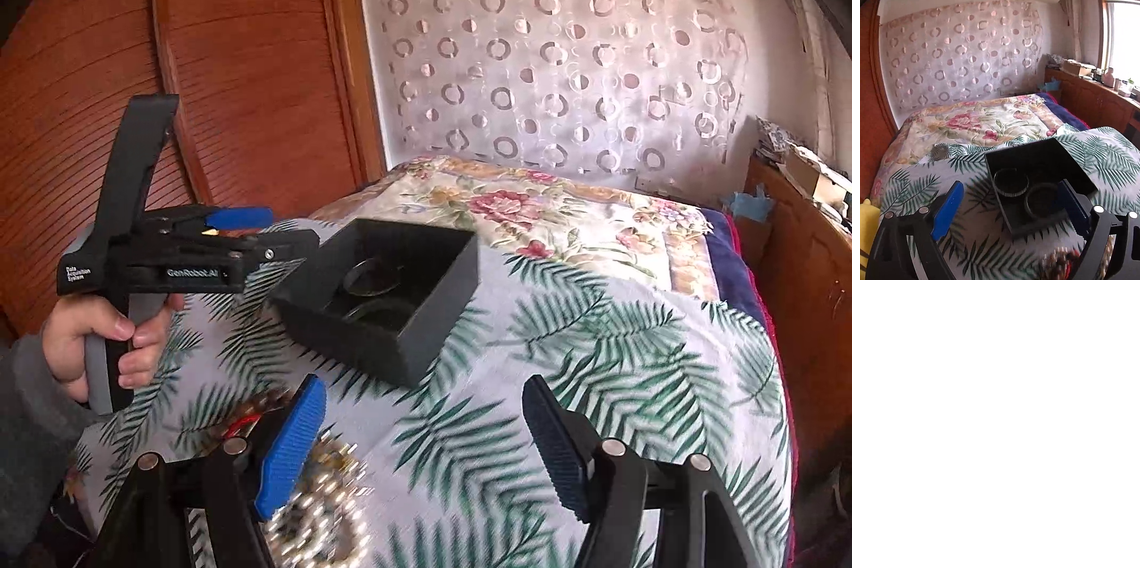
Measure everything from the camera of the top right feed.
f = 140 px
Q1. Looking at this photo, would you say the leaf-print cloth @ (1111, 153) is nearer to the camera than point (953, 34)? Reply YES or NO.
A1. YES

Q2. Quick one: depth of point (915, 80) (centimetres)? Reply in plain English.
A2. Point (915, 80) appears at a camera distance of 152.9cm.

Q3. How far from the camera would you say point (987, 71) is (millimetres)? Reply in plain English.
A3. From the viewpoint of this photo, point (987, 71) is 1779mm away.

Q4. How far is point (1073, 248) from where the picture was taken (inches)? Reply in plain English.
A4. Seen from the camera, point (1073, 248) lies at a depth of 4.9in.

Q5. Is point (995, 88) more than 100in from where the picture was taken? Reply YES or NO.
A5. NO

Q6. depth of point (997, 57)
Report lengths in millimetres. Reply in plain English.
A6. Measured from the camera, point (997, 57) is 1682mm away.

